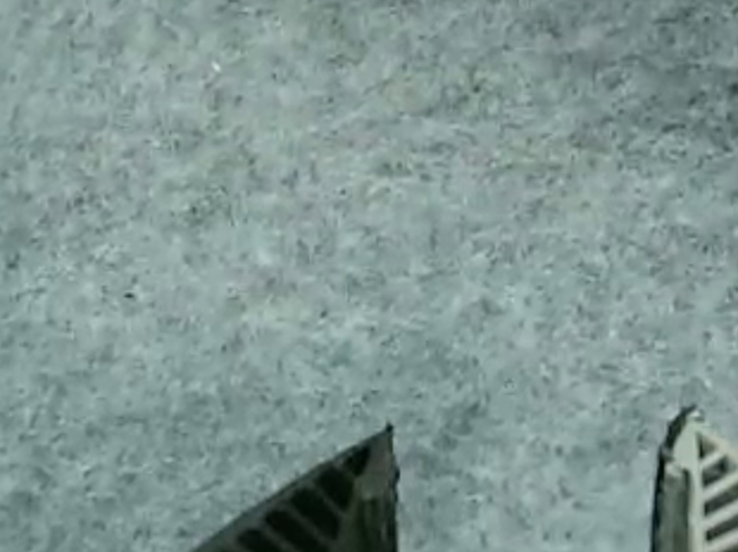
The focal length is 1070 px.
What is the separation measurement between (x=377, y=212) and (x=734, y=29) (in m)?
0.068

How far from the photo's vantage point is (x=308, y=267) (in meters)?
0.183

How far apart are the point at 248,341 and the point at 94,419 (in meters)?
0.029

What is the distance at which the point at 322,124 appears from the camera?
0.189 m

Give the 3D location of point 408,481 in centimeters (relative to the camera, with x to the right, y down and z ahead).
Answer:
(0.6, 3.3, 17.1)

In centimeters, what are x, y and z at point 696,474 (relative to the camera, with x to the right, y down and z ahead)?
(3.6, 2.2, 11.6)

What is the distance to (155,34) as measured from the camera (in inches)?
7.85

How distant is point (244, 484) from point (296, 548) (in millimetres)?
65

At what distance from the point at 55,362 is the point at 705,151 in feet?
0.377

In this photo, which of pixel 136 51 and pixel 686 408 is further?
pixel 136 51

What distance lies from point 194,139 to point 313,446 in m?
0.059

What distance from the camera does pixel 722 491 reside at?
0.113 m

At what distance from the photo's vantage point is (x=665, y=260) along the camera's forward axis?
171mm

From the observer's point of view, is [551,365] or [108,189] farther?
[108,189]

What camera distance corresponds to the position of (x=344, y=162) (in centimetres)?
18.6

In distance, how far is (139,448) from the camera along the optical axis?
0.181m

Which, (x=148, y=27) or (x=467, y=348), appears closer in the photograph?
(x=467, y=348)

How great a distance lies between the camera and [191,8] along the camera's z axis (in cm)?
19.9

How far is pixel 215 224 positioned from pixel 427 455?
0.054 m

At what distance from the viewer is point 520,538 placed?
165mm

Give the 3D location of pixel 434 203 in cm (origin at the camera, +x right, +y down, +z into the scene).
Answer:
(1.1, -1.2, 18.1)
